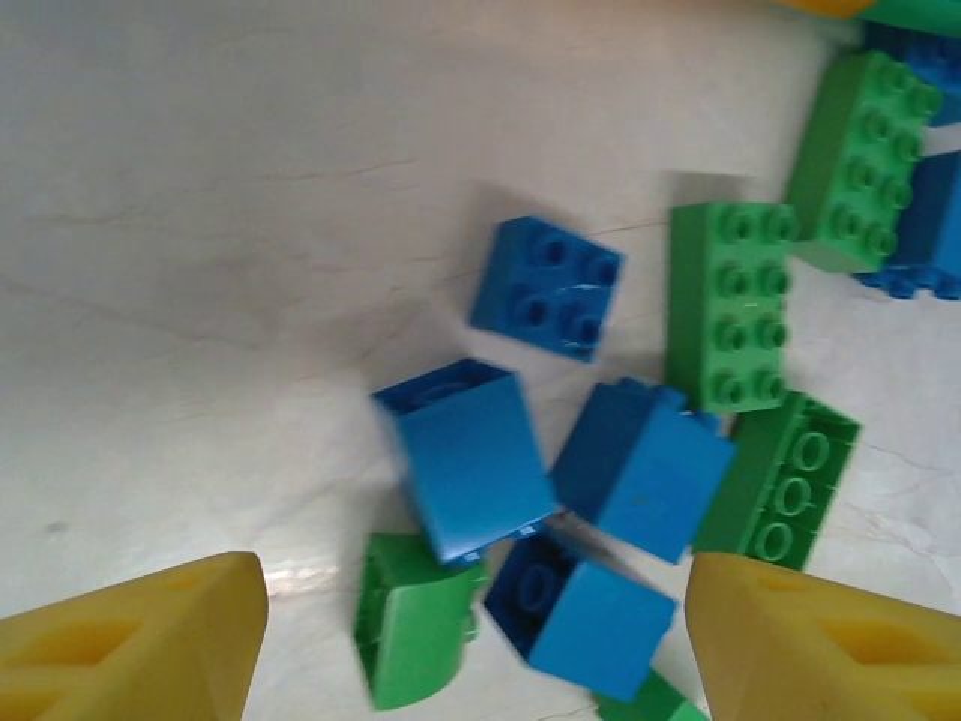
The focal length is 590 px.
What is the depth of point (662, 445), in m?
0.157
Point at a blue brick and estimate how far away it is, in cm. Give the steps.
Position in the image: (548, 284)
Opposite edges: (488, 267), (608, 305)
Apparent size = sqrt((608 - 488)^2 + (305 - 267)^2) = 126 px
Physical size ≈ 3.4 cm
Distance from the camera = focal length * physical size / apparent size = 590 * 3.4 / 126 = 15.9 cm
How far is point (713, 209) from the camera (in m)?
0.169
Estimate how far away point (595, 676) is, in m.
0.160
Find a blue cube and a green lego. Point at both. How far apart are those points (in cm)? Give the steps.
Blue cube: pixel (475, 479), depth ≈ 13.9 cm
Green lego: pixel (849, 188), depth ≈ 18.6 cm
Offset in the image plane ≈ 14.5 cm
Depth offset = 18.6 - 13.9 = 4.7 cm
Total distance = sqrt(offset in the image plane^2 + depth offset^2) = sqrt(14.5^2 + 4.7^2) = 15.2 cm
